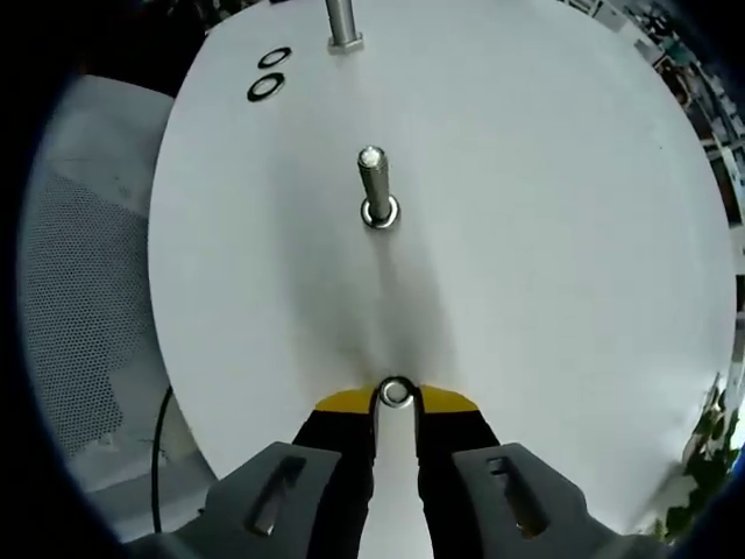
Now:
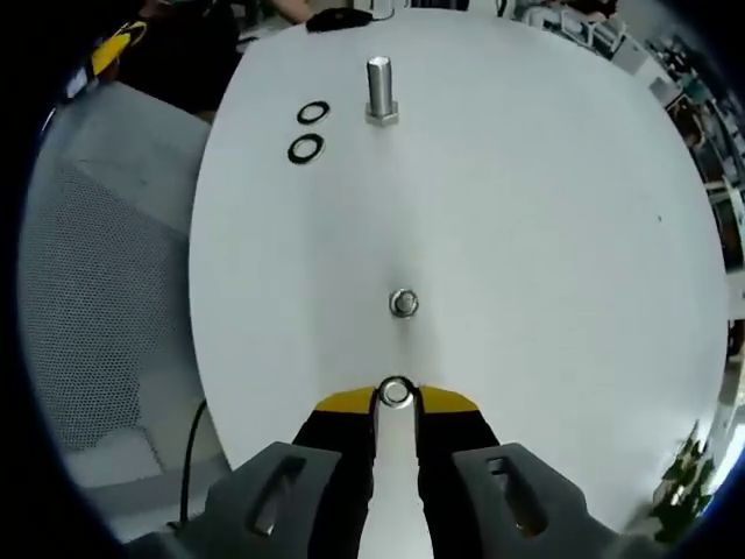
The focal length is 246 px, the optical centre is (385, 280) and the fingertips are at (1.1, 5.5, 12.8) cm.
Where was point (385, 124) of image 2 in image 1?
[349, 51]
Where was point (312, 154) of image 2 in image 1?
[272, 89]
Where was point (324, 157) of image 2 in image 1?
[284, 92]
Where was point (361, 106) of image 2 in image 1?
[323, 42]
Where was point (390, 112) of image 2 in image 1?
[354, 39]
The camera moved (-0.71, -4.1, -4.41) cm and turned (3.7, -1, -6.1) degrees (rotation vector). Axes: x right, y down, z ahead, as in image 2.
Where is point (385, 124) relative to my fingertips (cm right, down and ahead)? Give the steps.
Same point in image 1: (349, 51)
Lens distortion: too large to triangulate
Estimated depth ≈ 19.0 cm
Right of the camera ≈ 0.1 cm
Down from the camera ≈ -14.1 cm
Offset = (right, down, depth) - fingertips = (0.1, -14.1, 19.0) - (1.1, 5.5, 12.8) = (-1.0, -19.6, 6.2) cm
Would closing now pinch that exact spot? no
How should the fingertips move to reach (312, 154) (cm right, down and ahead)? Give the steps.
Same point in image 1: (272, 89)
Lens distortion: too large to triangulate
Estimated depth ≈ 19.6 cm
Right of the camera ≈ -6.6 cm
Down from the camera ≈ -11.5 cm
Offset = (right, down, depth) - fingertips = (-6.6, -11.5, 19.6) - (1.1, 5.5, 12.8) = (-7.7, -17.0, 6.8) cm
Would closing now pinch that exact spot? no
